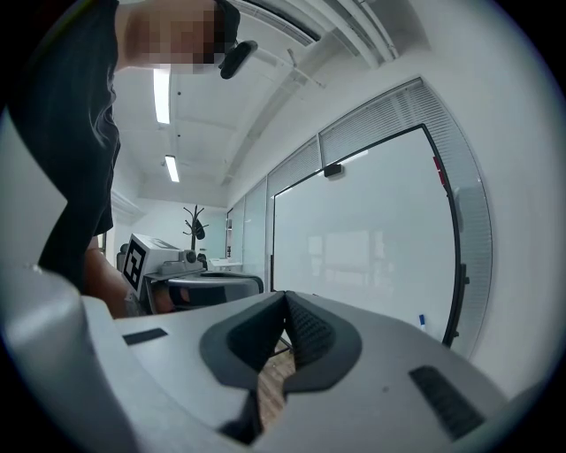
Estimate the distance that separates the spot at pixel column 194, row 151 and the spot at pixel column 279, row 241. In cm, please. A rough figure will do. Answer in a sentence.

The distance of the spot at pixel column 194, row 151 from the spot at pixel column 279, row 241 is about 340 cm.

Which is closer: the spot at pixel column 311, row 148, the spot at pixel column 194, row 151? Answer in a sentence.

In the depth comparison of the spot at pixel column 311, row 148 and the spot at pixel column 194, row 151, the closer one is the spot at pixel column 311, row 148.

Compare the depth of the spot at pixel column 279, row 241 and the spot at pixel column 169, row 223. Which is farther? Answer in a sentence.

Between the spot at pixel column 279, row 241 and the spot at pixel column 169, row 223, the greater distance from the camera belongs to the spot at pixel column 169, row 223.

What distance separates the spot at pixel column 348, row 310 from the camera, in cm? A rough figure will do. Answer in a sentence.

The camera's distance to the spot at pixel column 348, row 310 comes out to 7 cm.

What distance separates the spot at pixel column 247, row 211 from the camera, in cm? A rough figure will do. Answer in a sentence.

Relative to the camera, the spot at pixel column 247, row 211 sits at a depth of 292 cm.

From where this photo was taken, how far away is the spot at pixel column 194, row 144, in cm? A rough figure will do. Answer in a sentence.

The spot at pixel column 194, row 144 is at a depth of 255 cm.

